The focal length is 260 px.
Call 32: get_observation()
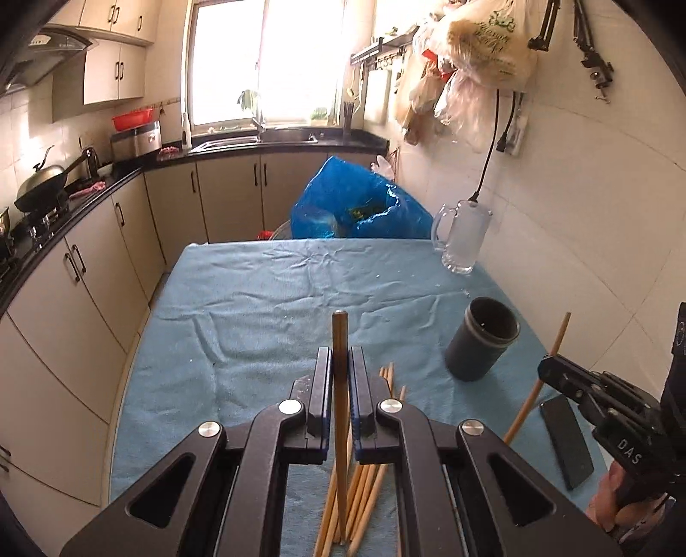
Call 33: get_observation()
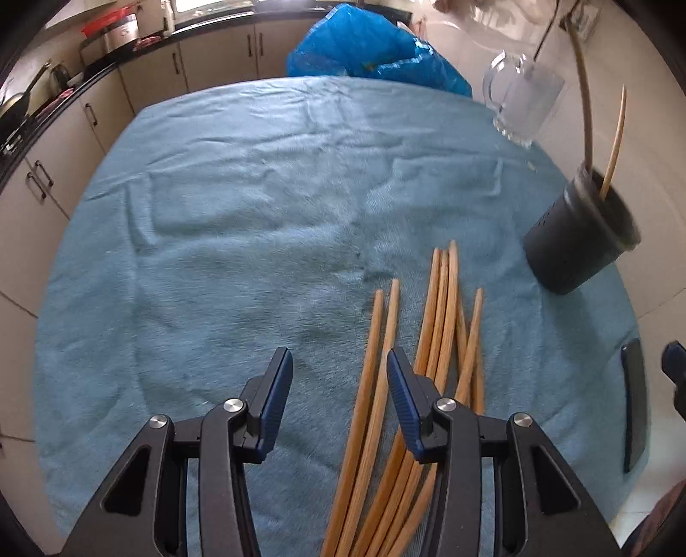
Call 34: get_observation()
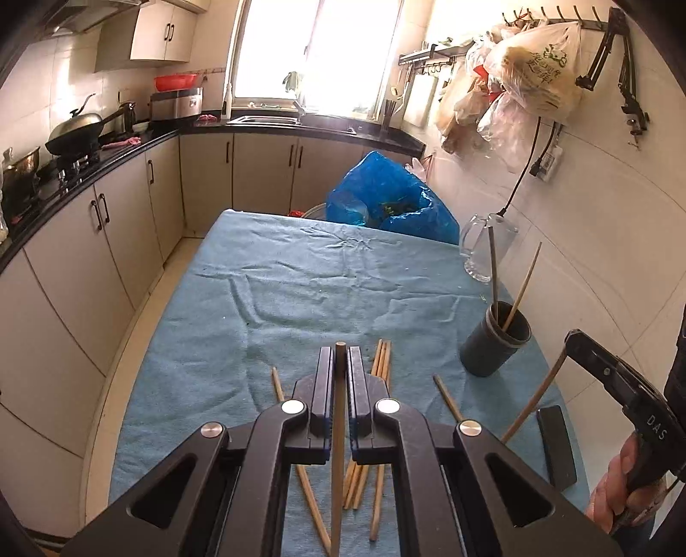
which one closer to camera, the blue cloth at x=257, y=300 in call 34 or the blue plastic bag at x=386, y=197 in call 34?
blue cloth

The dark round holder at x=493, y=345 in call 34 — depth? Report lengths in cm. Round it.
32

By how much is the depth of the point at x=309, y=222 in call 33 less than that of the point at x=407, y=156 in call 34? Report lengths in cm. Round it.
117

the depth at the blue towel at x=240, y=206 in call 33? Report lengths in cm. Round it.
19

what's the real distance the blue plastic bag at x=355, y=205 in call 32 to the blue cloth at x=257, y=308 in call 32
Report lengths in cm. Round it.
57

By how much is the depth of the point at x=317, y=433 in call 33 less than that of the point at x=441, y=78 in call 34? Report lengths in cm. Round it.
90

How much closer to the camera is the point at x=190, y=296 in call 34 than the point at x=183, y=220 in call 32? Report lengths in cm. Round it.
100

